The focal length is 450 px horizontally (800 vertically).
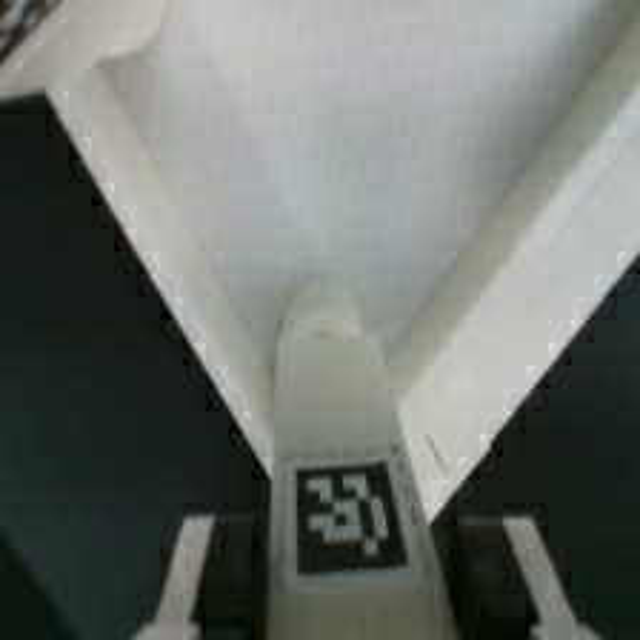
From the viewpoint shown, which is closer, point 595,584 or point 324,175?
point 324,175

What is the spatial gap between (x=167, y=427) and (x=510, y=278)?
0.134m

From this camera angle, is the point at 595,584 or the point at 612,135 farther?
the point at 595,584

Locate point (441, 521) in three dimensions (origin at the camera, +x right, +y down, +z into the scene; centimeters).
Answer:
(4.8, 4.8, 18.5)

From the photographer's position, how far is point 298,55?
6.20 inches

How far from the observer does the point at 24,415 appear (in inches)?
7.12

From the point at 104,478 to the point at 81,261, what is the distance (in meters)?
0.052

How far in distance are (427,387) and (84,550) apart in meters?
0.149

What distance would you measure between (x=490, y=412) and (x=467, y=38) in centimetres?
7.4

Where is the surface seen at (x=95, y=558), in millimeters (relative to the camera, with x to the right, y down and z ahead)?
(-98, 59, 194)

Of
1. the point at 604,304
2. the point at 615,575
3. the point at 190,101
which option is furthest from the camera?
the point at 615,575

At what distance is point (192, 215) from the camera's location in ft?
0.545

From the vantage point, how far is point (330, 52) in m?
0.158

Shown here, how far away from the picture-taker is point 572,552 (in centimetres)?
20.0

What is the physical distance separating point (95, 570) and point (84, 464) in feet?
0.094

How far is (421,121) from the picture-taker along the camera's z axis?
16.3 cm

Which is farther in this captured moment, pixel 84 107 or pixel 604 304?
pixel 604 304

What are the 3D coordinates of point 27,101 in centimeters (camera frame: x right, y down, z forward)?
(-10.5, -4.2, 15.9)

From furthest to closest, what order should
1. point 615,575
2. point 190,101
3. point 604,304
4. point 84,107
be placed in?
1. point 615,575
2. point 604,304
3. point 190,101
4. point 84,107

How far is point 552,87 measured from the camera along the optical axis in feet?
0.532

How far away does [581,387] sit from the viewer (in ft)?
0.612

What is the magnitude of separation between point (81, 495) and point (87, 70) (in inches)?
4.12

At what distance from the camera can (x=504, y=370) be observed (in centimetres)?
15.4
